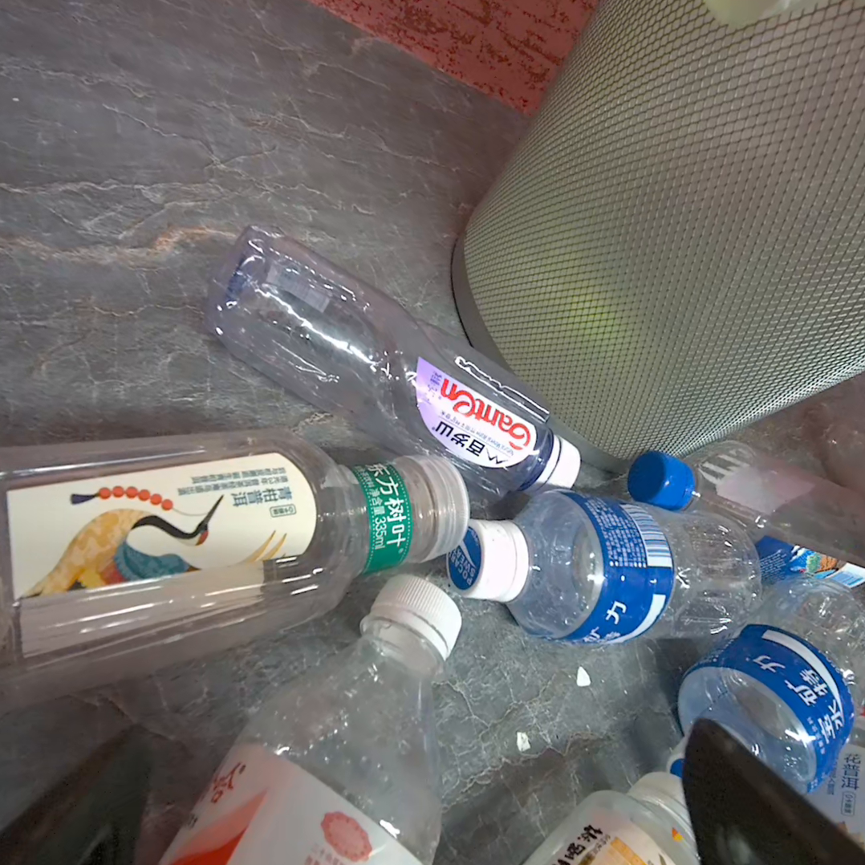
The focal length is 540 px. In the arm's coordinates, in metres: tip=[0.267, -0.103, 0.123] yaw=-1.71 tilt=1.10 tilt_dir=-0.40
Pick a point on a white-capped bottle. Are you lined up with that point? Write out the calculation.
White-capped bottle: at (306, 841)
Going straight down, the gripper lands at: (307, 776)
Gap right in the image ~ 0.001 m
Gap up in the image ~ -0.013 m
Image right, in the arm's axes = (cos(yaw), sin(yaw)) = (cos(-1.71), sin(-1.71)) = (-0.139, -0.990)
Image up, in the arm's axes = (-sin(yaw), cos(yaw)) = (0.990, -0.139)
Move = gap right * image right + gap up * image up = 0.001 * (-0.139, -0.990) + (-0.013) * (0.990, -0.139) = (-0.013, 0.001) m
New position = tip + move = (0.267, -0.103) + (-0.013, 0.001) = (0.254, -0.102) m
Length of the move = sqrt((-0.013)**2 + 0.001**2) = 0.013 m
Lined up (within 0.02 m)? 0.013 < 0.02, so yes
